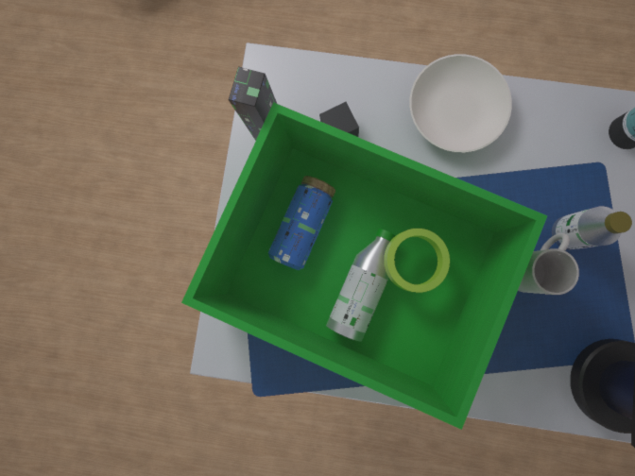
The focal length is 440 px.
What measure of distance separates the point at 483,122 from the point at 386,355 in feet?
1.427

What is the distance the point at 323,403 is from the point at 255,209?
0.959 m

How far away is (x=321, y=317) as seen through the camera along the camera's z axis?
2.426 ft

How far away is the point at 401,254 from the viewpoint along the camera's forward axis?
0.740 meters

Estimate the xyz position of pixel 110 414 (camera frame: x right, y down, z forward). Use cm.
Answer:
(-69.3, 59.0, 149.1)

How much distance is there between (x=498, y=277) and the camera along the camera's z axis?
24.35 inches

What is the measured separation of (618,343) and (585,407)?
0.375 feet

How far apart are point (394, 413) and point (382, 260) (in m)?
0.932

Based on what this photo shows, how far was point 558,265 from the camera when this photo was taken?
2.188ft

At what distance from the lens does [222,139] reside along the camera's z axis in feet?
5.093

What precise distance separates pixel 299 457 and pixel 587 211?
1196mm

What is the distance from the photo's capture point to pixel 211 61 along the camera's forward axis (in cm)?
158.2

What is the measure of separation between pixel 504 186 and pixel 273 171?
39.5 cm

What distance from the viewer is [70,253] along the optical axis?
5.089ft

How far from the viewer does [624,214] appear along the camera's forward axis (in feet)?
1.922

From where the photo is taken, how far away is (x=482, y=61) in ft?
2.398

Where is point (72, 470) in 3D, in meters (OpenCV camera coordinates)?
(-0.811, 0.772, 1.482)

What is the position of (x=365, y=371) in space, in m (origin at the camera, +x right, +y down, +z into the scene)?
(0.065, 0.183, 0.594)
